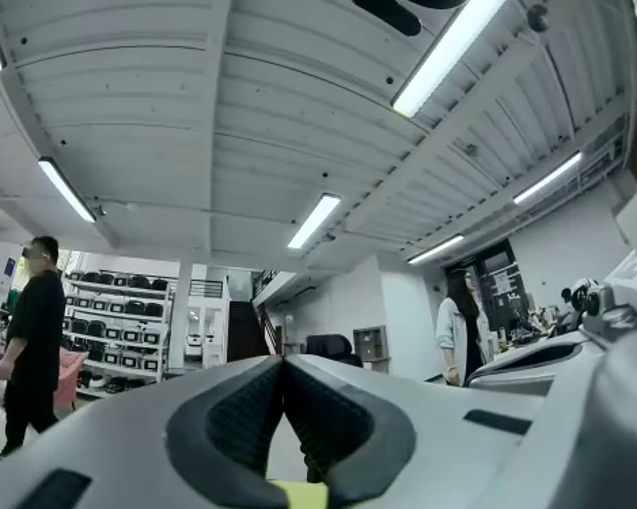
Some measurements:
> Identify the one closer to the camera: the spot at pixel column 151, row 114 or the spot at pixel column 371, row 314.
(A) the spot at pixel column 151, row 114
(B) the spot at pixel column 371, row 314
A
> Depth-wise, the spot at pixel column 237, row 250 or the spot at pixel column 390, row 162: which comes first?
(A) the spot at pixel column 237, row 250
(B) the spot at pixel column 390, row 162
B
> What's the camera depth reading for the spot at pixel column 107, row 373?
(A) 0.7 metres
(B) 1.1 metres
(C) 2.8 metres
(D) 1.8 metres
D
